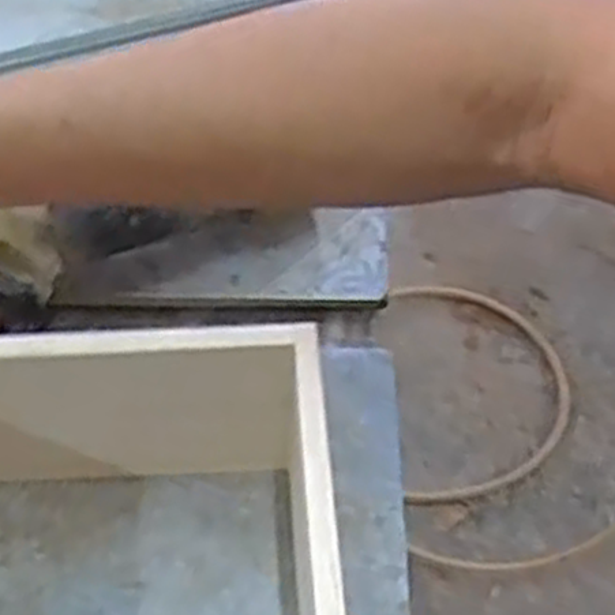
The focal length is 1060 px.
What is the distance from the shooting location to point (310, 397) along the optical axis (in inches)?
13.24

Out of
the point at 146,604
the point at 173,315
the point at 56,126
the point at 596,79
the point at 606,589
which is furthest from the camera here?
the point at 606,589

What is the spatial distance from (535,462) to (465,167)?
89.0cm

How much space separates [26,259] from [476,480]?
0.827 m

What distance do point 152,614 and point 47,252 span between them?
147mm

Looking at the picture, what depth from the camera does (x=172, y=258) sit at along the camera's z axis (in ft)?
1.556

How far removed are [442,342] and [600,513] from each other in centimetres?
26.0

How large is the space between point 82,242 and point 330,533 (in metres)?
0.182

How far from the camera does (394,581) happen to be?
15.65 inches

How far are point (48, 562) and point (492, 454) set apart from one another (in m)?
0.844

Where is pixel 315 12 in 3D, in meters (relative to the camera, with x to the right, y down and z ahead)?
(0.003, -0.092, 0.331)

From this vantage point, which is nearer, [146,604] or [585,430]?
[146,604]

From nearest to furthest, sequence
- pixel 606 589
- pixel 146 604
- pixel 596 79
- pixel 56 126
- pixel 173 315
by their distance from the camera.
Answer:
1. pixel 596 79
2. pixel 56 126
3. pixel 146 604
4. pixel 173 315
5. pixel 606 589

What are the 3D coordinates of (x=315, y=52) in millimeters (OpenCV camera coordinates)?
(2, -79, 326)

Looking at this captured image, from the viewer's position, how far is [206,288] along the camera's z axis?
0.465 metres

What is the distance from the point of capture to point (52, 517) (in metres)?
0.405

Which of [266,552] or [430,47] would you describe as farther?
[266,552]

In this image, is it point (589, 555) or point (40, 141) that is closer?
point (40, 141)

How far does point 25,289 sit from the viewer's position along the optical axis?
40.8 cm

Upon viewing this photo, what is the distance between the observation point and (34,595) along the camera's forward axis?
1.273 ft

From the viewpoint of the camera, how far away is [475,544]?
1.109 metres

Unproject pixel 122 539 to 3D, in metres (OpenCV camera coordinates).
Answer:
(-0.071, 0.088, 0.403)

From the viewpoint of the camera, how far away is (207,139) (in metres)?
0.336
